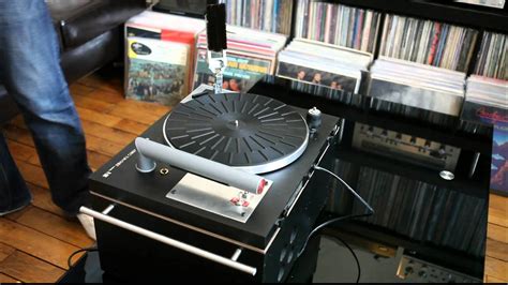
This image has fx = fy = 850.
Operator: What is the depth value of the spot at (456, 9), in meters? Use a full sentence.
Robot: The range from the camera to the spot at (456, 9) is 2.72 m.
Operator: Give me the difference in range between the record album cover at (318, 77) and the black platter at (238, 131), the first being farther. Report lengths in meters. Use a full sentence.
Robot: Behind the black platter at (238, 131), at a greater camera distance, sits the record album cover at (318, 77), by 1.08 m.
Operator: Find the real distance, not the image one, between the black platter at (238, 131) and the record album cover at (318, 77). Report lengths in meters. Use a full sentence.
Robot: The real-world distance between the black platter at (238, 131) and the record album cover at (318, 77) is approximately 1.13 m.
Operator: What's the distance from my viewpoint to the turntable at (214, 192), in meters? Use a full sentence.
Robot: The distance from the camera to the turntable at (214, 192) is 1.69 m.
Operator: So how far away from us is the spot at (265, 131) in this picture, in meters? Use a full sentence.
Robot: The distance from the camera to the spot at (265, 131) is 1.83 m.
